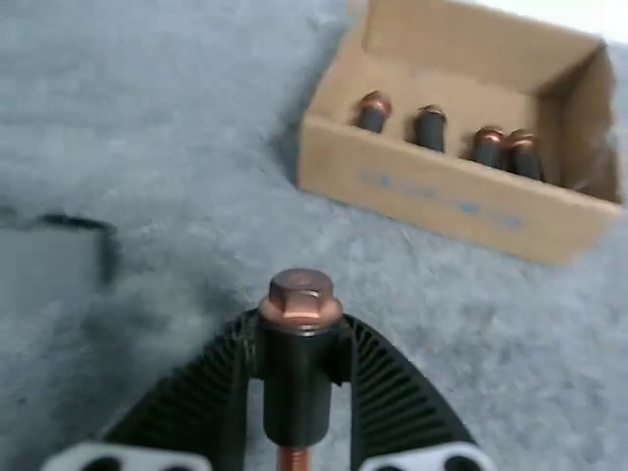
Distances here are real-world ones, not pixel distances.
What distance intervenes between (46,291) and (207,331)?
76mm

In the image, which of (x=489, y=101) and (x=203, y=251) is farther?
(x=489, y=101)

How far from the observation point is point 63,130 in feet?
0.86

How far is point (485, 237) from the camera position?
0.23 metres

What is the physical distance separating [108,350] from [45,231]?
3.01 inches

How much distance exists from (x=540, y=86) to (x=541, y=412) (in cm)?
23.1

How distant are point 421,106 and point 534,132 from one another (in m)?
0.08

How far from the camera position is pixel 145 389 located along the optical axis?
0.18m

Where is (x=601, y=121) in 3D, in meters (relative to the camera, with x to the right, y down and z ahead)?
(0.153, -0.064, 0.247)

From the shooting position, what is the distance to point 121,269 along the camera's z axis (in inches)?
8.35

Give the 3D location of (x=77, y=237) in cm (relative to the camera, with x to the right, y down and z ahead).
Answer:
(-12.3, 0.1, 22.0)

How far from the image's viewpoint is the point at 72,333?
0.19m

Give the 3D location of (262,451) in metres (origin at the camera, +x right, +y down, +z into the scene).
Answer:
(-0.025, 0.084, 0.172)

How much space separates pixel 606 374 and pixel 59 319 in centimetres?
24.9

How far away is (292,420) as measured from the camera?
113 mm

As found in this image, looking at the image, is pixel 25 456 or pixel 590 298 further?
pixel 590 298

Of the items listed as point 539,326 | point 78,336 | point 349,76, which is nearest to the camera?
point 78,336

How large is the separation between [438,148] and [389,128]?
45 millimetres

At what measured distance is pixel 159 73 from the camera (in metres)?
0.31

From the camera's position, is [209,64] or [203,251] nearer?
[203,251]

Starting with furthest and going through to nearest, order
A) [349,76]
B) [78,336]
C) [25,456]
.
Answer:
[349,76]
[78,336]
[25,456]

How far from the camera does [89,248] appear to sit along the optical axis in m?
0.22

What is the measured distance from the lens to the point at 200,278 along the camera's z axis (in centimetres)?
21.3
